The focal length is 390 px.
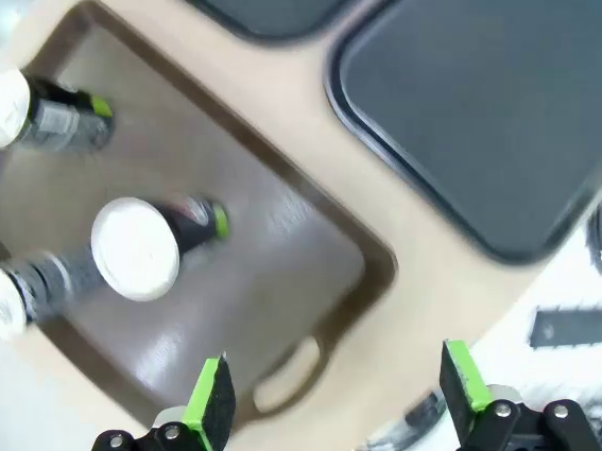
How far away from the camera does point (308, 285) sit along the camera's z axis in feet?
1.031

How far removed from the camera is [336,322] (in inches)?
12.15

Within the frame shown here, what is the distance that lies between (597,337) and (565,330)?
7.7 centimetres

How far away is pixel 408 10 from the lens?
0.282 metres

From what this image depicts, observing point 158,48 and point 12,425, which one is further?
point 12,425

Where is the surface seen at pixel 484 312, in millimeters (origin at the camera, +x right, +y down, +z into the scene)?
(165, 77, 313)

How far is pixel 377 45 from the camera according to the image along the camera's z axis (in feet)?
0.943

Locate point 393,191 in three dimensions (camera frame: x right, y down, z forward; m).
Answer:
(0.074, -0.028, 0.304)

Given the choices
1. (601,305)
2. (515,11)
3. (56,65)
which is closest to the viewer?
(515,11)

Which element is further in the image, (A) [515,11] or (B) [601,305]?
(B) [601,305]

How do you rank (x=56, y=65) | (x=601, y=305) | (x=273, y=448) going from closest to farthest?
(x=56, y=65) < (x=273, y=448) < (x=601, y=305)

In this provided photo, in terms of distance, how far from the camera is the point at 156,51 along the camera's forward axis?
0.296 meters

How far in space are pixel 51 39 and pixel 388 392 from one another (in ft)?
1.529

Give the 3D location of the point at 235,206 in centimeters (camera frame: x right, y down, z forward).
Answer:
(-5.3, -1.6, 30.9)

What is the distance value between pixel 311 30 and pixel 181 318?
27.1cm

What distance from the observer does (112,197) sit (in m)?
0.315

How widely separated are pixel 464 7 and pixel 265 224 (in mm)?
256

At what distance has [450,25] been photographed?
0.281m

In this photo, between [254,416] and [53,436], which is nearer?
[254,416]

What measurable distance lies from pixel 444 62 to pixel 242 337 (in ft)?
0.958

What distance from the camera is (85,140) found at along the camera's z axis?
27.8 cm

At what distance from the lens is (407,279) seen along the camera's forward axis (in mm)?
313

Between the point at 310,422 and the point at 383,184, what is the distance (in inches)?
9.26
